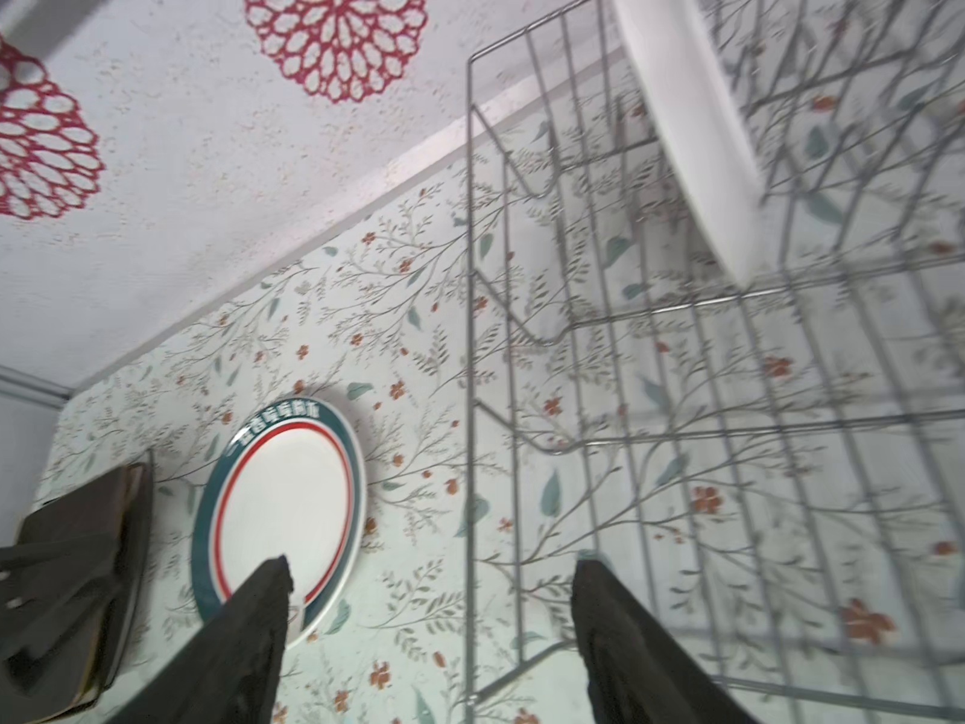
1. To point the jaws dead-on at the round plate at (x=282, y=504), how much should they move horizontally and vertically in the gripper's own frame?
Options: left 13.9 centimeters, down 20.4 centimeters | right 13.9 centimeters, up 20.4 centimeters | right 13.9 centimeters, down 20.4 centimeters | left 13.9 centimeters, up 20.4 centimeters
left 13.9 centimeters, down 20.4 centimeters
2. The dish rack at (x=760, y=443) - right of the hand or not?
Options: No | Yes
Yes
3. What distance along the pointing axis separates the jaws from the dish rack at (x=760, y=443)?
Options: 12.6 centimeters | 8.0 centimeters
12.6 centimeters
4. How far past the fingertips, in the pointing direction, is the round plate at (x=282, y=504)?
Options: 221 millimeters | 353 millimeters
221 millimeters
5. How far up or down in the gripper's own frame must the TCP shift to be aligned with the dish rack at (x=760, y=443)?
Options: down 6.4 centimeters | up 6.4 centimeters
down 6.4 centimeters
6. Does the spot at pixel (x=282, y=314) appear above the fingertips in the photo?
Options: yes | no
yes
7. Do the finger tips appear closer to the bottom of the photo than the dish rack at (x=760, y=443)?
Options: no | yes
yes
